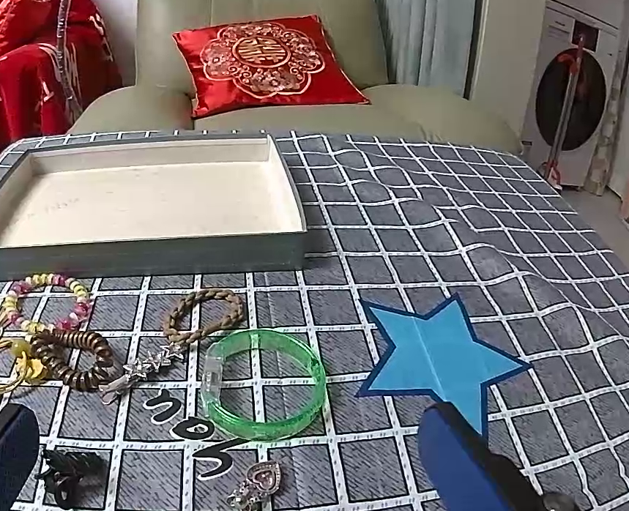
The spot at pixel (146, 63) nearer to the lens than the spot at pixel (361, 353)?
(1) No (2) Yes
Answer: 1
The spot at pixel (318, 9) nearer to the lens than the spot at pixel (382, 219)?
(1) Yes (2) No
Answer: 2
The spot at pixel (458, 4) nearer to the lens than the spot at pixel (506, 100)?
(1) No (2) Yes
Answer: 2
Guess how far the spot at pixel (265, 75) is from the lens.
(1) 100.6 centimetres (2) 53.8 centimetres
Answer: 1
